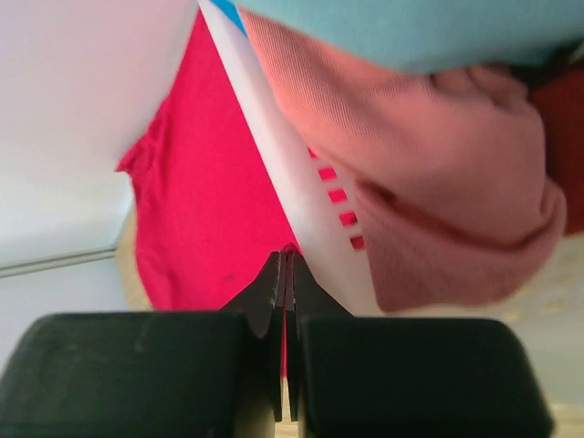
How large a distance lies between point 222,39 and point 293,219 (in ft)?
0.289

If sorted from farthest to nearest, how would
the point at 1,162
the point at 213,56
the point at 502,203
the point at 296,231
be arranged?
the point at 1,162 → the point at 213,56 → the point at 296,231 → the point at 502,203

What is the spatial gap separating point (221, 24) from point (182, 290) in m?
0.459

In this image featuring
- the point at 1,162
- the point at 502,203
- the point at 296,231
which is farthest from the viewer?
the point at 1,162

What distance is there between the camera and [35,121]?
18.49 inches

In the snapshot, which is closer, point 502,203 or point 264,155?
point 502,203

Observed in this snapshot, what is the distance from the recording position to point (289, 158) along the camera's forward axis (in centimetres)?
13.8

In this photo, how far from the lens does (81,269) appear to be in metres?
0.954

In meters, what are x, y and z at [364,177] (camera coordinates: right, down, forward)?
(0.023, -0.013, 0.117)

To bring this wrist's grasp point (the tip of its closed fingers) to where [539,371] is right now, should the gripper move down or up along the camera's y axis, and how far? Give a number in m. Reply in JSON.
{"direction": "down", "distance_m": 0.058}

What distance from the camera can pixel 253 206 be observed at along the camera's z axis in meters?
0.355

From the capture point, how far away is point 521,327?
0.178 meters

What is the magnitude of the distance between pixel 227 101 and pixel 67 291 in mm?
814

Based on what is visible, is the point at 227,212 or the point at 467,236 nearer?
the point at 467,236

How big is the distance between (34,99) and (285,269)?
475 millimetres

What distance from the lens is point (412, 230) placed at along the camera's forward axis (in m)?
0.108

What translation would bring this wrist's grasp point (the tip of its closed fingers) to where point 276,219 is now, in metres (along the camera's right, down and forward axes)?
(-0.012, -0.017, 0.177)

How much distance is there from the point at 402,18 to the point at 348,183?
60 mm

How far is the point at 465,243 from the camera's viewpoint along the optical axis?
103mm

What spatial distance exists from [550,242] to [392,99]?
59mm

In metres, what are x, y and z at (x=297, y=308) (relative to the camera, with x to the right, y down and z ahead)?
(0.001, 0.022, 0.086)

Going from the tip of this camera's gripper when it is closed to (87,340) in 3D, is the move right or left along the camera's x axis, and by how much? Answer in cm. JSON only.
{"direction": "left", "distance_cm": 1.6}

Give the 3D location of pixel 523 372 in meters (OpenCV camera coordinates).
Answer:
(0.020, 0.014, 0.032)

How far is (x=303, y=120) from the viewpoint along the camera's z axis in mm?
117

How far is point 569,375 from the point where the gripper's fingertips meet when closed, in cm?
14.4

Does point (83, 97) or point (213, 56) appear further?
point (83, 97)

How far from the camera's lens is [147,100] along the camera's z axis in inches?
20.03
